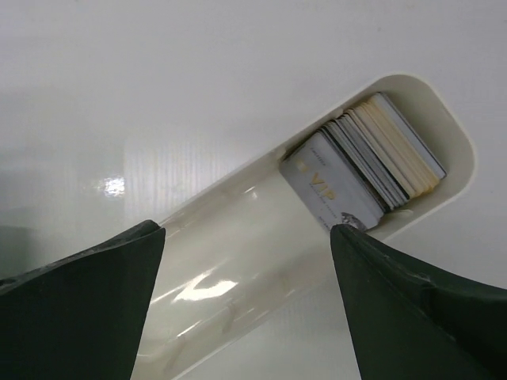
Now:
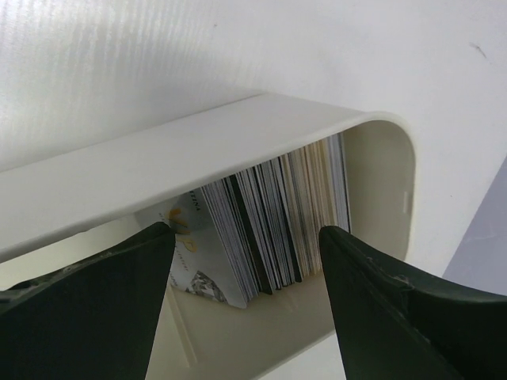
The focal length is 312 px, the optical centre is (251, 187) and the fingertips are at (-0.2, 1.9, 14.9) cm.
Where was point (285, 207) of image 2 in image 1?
[371, 147]
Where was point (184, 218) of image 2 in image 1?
[319, 175]
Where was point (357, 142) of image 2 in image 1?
[403, 101]
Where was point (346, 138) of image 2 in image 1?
[396, 103]
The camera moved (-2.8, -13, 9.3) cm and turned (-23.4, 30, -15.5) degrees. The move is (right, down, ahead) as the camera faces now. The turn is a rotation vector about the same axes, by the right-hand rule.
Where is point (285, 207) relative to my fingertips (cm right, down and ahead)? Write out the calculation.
Match in image 1: (371, 147)
Lens distortion: small
With the camera's turn undone = (371, 147) rotated by (23.4, -30, 15.5) degrees = (231, 24)
Parallax in y = 24 − 207 = -183 px
Pixels from centre = 24 − 187 = -163 px
Depth = (focal length × move down − pixels from centre × move ahead) ÷ parallax = (312 × (-13) − (-163) × 9.3) ÷ (-183) = (-4056 − (-1515.9)) ÷ (-183) = -2540.1 ÷ (-183) = 13.9 cm
Right of the camera = (x − centre x) × depth ÷ focal length = (285 − 251) × 13.9 ÷ 312 = 1.5 cm
Down from the camera = (y − centre y) × depth ÷ focal length = (207 − 187) × 13.9 ÷ 312 = 0.9 cm
Offset = (right, down, depth) − fingertips = (1.5, 0.9, 13.9) − (-0.2, 1.9, 14.9) = (1.7, -1.0, -1.0) cm
Between the fingers? maybe
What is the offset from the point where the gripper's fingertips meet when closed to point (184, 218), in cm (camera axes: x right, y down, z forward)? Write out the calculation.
Match in image 1: (319, 175)
Lens distortion: small
With the camera's turn undone = (319, 175) rotated by (23.4, -30, 15.5) degrees = (170, 32)
Parallax in y = 32 − 218 = -186 px
Pixels from centre = 32 − 187 = -155 px
Depth = (focal length × move down − pixels from centre × move ahead) ÷ parallax = (312 × (-13) − (-155) × 9.3) ÷ (-186) = (-4056 − (-1441.5)) ÷ (-186) = -2614.5 ÷ (-186) = 14.1 cm
Right of the camera = (x − centre x) × depth ÷ focal length = (184 − 251) × 14.1 ÷ 312 = -3.0 cm
Down from the camera = (y − centre y) × depth ÷ focal length = (218 − 187) × 14.1 ÷ 312 = 1.4 cm
Offset = (right, down, depth) − fingertips = (-3.0, 1.4, 14.1) − (-0.2, 1.9, 14.9) = (-2.8, -0.5, -0.8) cm
Between the fingers? maybe
